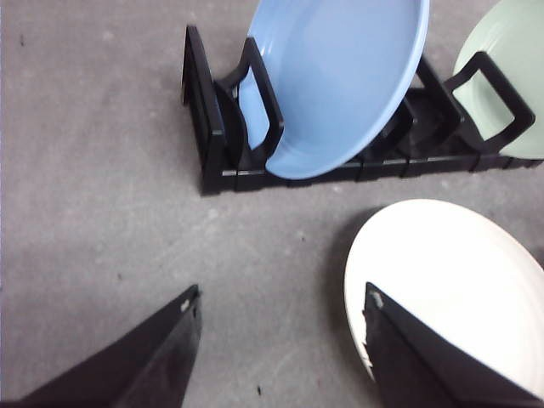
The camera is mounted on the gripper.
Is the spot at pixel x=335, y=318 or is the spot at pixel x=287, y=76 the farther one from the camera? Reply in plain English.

The spot at pixel x=287, y=76, it's more distant.

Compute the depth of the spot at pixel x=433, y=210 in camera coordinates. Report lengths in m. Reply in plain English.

0.363 m.

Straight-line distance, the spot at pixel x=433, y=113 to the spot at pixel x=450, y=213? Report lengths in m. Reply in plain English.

approx 0.122 m

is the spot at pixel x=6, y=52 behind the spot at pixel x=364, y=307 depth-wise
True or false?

true

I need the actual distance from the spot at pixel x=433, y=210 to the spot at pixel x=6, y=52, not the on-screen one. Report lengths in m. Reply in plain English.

roughly 0.425 m

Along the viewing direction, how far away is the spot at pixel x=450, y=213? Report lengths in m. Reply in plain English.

The camera is 0.367 m from the spot at pixel x=450, y=213.

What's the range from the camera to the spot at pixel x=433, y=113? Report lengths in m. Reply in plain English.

0.424 m.

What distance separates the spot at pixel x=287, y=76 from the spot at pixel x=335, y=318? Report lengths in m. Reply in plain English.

Approximately 0.225 m.

